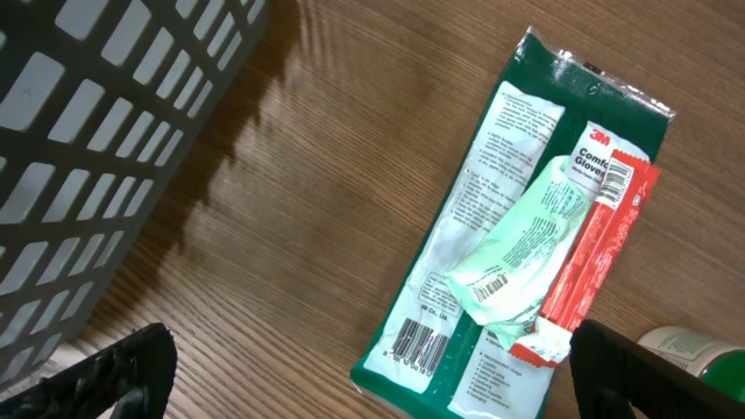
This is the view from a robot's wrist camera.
Query: Reading the image from its right edge, does the green packet at pixel (435, 367) come later than the bottle at pixel (712, 359)? Answer in JSON.
Result: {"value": "yes"}
Query: If someone looked at this image through the back of the sheet, on which side of the bottle at pixel (712, 359) would they see the green packet at pixel (435, 367), right or left? Answer in JSON.
Result: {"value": "right"}
Query: Facing the lens head-on, would the grey basket at pixel (120, 68) be off to your right or left? Answer in JSON.
Result: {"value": "right"}
